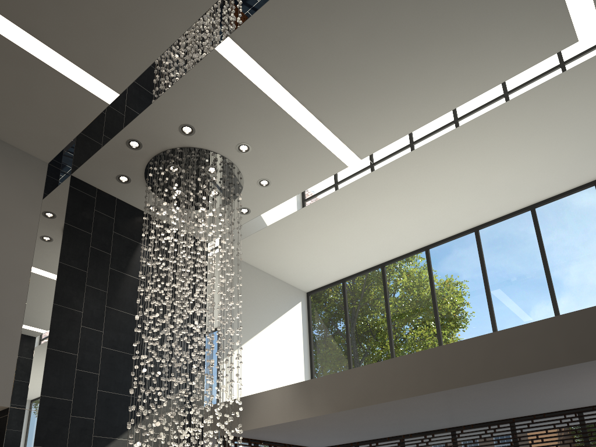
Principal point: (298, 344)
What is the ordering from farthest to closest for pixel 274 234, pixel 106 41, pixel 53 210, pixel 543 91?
pixel 274 234, pixel 53 210, pixel 543 91, pixel 106 41

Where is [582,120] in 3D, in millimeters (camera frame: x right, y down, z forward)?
(3406, -2675, 6012)

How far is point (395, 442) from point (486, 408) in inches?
83.6

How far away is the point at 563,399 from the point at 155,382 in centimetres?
477

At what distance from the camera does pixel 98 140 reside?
601 centimetres

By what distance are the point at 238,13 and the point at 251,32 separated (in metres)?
0.22

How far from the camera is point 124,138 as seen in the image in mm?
5991

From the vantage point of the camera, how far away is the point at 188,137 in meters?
6.02

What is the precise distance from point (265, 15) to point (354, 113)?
5.02ft

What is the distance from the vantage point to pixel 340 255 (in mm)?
8809

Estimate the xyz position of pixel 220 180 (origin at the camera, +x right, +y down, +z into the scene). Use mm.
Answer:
(-1041, -2212, 6771)

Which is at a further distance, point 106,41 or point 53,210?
point 53,210

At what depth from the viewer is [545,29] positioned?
15.9ft

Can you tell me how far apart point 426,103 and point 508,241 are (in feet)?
9.68

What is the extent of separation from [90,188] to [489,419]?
633cm

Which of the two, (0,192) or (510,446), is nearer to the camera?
(0,192)

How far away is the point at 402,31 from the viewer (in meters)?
4.83

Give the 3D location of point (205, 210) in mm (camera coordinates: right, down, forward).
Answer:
(-1094, -1586, 5954)

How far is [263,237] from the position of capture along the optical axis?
8.17m

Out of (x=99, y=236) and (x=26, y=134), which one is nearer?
(x=26, y=134)

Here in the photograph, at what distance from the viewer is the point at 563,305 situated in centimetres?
699

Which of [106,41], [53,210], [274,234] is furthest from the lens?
[274,234]

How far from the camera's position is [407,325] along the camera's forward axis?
8520 mm
